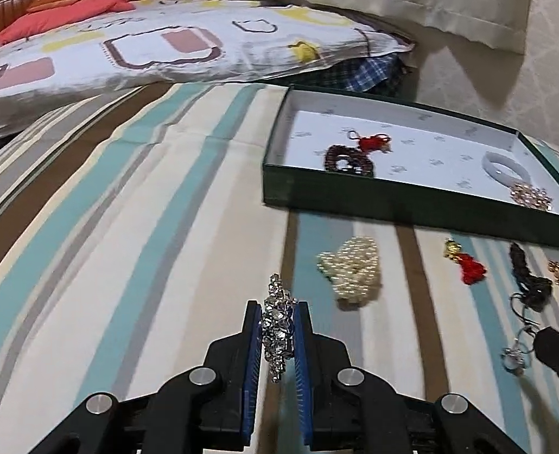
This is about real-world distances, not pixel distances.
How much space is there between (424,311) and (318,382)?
13.3 centimetres

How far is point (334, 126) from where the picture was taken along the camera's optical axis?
37.7 centimetres

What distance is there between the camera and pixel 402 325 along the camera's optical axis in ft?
0.585

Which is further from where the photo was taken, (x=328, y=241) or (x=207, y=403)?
(x=328, y=241)

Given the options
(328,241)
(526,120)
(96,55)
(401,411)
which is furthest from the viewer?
(526,120)

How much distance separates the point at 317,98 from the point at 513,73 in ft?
2.541

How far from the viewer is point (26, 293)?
0.566ft

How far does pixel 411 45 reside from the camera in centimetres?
91.1

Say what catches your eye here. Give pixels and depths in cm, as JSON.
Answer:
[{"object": "striped bed", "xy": [115, 217], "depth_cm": 23.4}]

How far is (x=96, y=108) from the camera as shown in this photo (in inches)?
16.34

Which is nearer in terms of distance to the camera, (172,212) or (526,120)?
(172,212)

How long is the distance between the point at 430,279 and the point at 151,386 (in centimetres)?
18.1

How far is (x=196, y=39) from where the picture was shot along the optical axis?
67.0cm

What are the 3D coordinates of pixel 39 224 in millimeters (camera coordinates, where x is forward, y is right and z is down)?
(223, -197, -2)

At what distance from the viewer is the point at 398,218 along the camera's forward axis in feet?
0.806

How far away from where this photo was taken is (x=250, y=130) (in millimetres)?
353

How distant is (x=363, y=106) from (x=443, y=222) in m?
0.210

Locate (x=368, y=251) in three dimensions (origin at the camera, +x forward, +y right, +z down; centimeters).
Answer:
(20.8, 5.7, 1.6)
